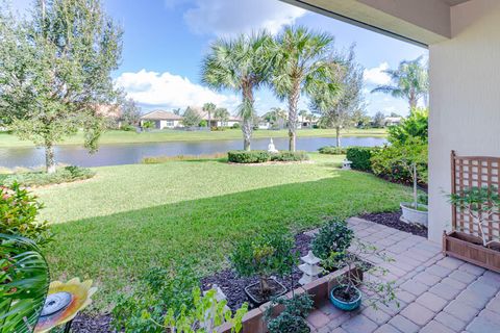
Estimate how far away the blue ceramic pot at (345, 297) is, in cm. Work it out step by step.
Edges: (329, 297), (361, 297)
Real size ≈ 24.2 cm
Size in pixels = 361 - 329 = 32 px
Focal length ≈ 250 px
Depth = focal length × real size / size in pixels = 250 × 24.2 / 32 = 189.1 cm
